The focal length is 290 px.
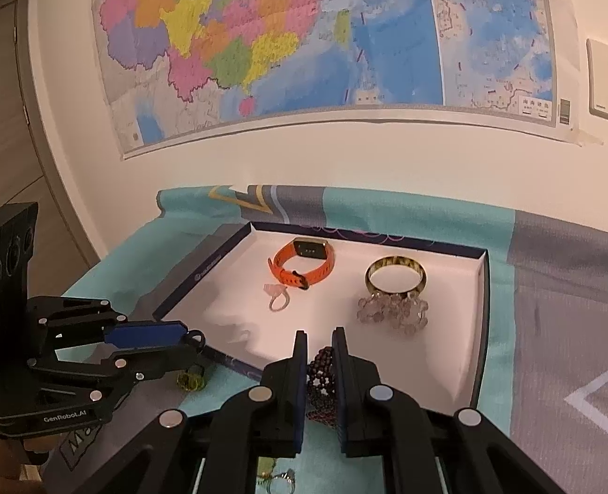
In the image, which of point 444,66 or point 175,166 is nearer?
point 444,66

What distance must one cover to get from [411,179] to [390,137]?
2.35 inches

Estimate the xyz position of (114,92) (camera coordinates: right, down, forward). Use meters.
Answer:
(-0.486, -0.404, 0.538)

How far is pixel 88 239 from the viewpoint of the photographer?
3.907ft

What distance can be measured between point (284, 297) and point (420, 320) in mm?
137

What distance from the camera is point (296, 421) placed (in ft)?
0.222

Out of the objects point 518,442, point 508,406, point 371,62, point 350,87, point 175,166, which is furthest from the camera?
point 175,166

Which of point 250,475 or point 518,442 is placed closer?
point 250,475

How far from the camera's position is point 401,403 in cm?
6.9

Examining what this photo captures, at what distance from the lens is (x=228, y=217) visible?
20.35 inches

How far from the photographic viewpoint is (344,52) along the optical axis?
0.286m

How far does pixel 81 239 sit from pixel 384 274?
4.927 feet

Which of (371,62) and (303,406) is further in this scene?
(371,62)

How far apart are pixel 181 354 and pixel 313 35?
1.195ft

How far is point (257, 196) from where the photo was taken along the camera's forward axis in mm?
458

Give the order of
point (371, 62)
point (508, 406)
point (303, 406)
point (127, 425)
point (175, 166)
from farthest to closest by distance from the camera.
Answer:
point (175, 166), point (371, 62), point (127, 425), point (508, 406), point (303, 406)

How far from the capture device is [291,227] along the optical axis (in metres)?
0.359

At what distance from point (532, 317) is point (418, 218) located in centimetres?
18.3

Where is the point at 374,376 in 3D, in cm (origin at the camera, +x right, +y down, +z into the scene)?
(2.3, 4.3, 8.6)

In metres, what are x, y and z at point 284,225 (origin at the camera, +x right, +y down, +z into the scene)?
(-0.025, -0.027, 0.364)

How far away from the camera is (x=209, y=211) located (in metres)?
0.537

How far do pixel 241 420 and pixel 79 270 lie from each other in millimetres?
1588

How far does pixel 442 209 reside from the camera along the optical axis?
1.039 feet
